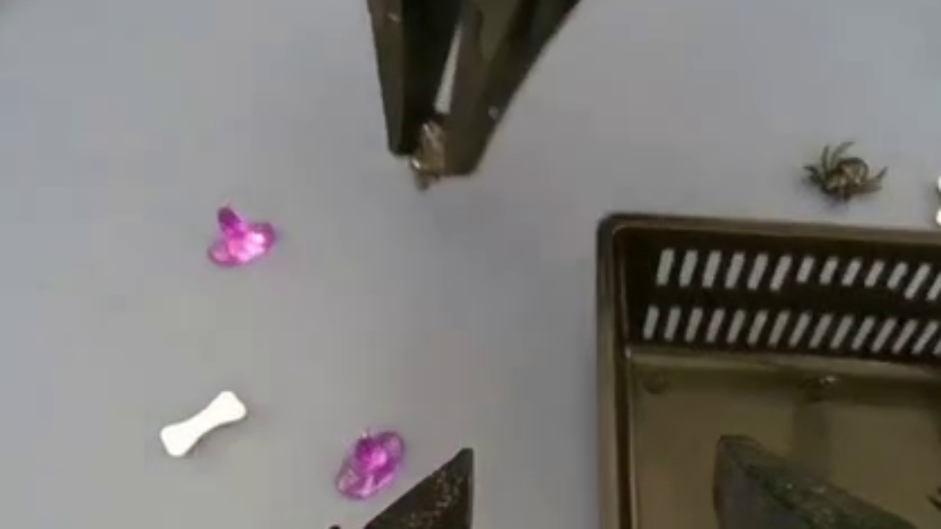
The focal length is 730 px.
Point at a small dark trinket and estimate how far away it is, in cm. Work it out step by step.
Location: (843, 178)
Endpoints: (823, 156), (868, 192)
Size in the image = √((868 − 823)² + (192 − 156)²) = 58 px
Physical size ≈ 2.4 cm
Distance from the camera = focal length × physical size ÷ size in the image = 730 × 2.4 ÷ 58 = 30.2 cm
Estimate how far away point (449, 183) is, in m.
0.282
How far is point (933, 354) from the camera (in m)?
0.237
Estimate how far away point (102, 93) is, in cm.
30.3
